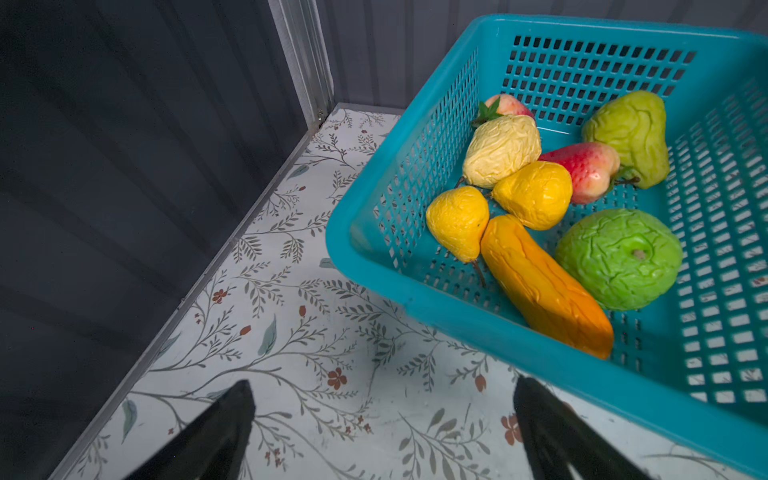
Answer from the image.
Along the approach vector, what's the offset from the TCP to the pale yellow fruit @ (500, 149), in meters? 0.196 meters along the approach axis.
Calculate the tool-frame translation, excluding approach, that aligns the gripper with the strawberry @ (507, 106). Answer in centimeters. It's 14.1 centimeters right and 7.8 centimeters up.
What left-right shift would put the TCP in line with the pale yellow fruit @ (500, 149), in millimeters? 111 millimeters right, roughly.
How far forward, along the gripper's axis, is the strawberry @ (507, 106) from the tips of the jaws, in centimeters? Still 26.7 centimeters.
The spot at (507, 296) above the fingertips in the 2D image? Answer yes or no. Yes.
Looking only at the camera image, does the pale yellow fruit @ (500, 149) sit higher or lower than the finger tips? In the camera image, the pale yellow fruit @ (500, 149) appears higher than the finger tips.
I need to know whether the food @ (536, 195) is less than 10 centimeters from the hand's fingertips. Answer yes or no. no
